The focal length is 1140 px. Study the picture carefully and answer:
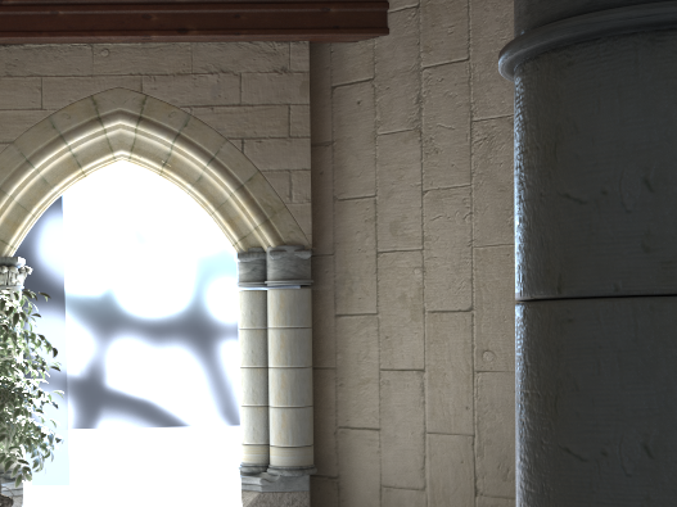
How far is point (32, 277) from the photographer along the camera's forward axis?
8298mm

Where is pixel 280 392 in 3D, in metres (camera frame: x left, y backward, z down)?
(0.33, -6.61, 0.81)

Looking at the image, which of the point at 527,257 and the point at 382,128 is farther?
the point at 382,128

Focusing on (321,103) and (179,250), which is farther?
(179,250)

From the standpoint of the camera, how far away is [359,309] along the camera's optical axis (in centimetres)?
674

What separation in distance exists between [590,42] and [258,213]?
18.5 ft

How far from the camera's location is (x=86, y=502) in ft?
27.3

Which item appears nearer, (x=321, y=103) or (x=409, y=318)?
(x=409, y=318)

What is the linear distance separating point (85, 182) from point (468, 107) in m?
3.27

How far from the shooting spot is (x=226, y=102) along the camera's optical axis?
670 centimetres

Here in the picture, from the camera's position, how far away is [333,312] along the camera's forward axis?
6854 mm

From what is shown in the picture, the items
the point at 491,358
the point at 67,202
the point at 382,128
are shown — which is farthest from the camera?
the point at 67,202

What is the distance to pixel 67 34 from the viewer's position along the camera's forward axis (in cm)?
646

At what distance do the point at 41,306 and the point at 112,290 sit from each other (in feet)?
1.76

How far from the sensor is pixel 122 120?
21.7ft

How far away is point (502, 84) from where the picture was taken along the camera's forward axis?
6257 millimetres

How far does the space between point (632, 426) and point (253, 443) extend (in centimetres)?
583

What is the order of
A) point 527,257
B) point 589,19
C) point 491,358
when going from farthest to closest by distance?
point 491,358 → point 527,257 → point 589,19

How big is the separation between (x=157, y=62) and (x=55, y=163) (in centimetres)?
83

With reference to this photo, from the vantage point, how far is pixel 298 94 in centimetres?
675

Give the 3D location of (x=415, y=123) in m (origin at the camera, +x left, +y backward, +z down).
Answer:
(-0.42, -6.57, -0.71)

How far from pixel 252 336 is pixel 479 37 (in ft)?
6.86

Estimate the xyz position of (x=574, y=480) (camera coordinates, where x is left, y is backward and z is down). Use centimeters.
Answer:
(-22, -105, 21)
